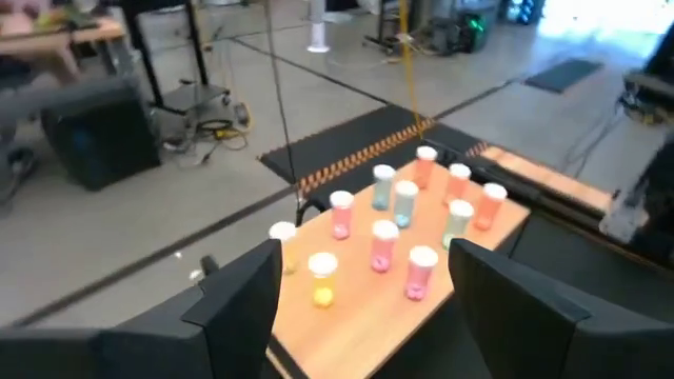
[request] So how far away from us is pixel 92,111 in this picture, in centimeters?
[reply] 194.9 cm
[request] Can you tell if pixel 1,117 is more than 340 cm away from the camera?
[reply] nope
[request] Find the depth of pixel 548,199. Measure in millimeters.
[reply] 736 mm
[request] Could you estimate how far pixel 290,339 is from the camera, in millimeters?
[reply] 337 mm
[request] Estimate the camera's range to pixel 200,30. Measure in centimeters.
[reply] 287.4 cm
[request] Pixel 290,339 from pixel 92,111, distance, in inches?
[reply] 87.1 in
